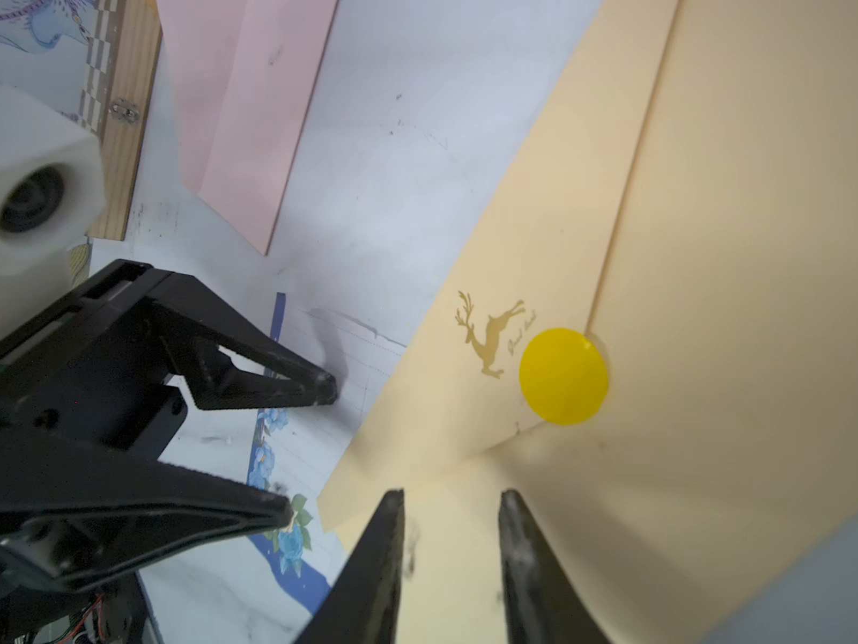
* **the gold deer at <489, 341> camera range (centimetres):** 12.1
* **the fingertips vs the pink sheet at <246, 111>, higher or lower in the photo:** lower
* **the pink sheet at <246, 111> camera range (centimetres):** 23.1
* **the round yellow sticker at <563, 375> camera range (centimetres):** 10.7
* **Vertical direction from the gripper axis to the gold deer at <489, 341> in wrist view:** up
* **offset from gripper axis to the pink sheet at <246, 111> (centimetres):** left 13.2, up 9.1
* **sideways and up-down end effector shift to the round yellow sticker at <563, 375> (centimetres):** right 3.3, up 2.4
